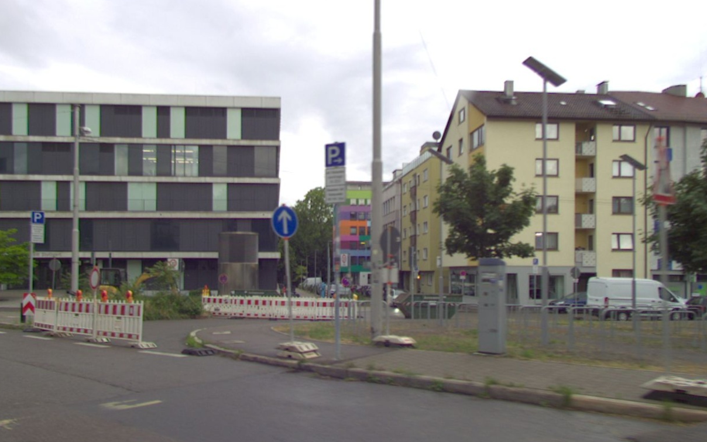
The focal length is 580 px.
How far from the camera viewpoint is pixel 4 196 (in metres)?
53.9

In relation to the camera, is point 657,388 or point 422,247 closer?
point 657,388

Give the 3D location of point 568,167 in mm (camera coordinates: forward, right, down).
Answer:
(46571, 16435, -3919)

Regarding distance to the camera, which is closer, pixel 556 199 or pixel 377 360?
pixel 377 360

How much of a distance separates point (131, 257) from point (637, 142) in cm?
4392

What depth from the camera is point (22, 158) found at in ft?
180

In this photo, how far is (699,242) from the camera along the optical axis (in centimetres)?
1923

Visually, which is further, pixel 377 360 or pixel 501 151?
pixel 501 151

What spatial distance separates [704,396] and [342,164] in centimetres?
622

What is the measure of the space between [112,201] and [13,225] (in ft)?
30.3

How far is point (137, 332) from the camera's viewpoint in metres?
13.8

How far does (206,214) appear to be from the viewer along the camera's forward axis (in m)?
56.5

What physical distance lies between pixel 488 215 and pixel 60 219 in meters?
48.8

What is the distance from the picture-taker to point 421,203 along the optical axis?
6485 centimetres

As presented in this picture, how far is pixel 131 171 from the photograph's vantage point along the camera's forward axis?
5584 centimetres

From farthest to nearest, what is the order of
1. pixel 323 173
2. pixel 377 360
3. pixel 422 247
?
pixel 422 247 → pixel 377 360 → pixel 323 173

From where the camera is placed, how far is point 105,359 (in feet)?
47.3

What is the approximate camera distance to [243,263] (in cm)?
4680

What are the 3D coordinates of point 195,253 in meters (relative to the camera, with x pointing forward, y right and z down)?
(53.61, -14.80, 2.92)

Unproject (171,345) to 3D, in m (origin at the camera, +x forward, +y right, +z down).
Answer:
(18.63, -6.00, 3.98)

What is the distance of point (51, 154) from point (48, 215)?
558 centimetres

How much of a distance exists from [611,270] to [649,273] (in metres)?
3.10

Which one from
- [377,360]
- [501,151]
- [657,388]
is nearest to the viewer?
[657,388]
